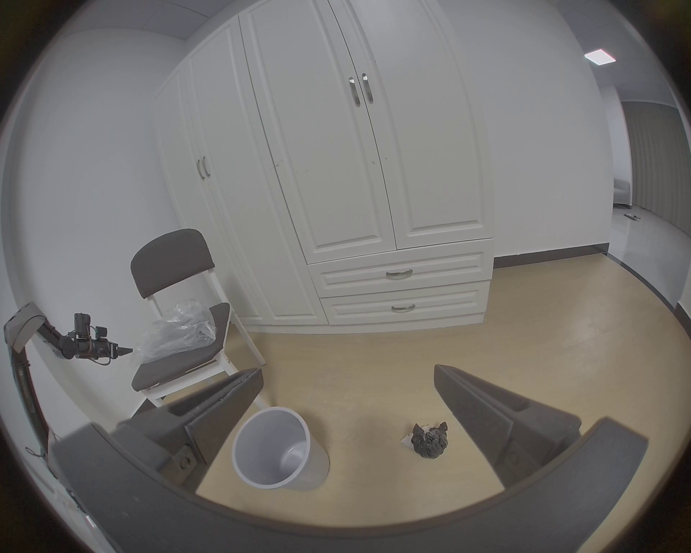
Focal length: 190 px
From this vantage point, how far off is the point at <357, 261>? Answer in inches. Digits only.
30.5
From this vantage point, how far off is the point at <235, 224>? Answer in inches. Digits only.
32.2
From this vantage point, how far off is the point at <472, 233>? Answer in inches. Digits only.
24.0
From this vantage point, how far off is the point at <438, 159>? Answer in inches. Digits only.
20.7
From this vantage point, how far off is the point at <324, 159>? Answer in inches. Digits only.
23.9
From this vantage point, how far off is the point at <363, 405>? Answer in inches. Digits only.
24.6
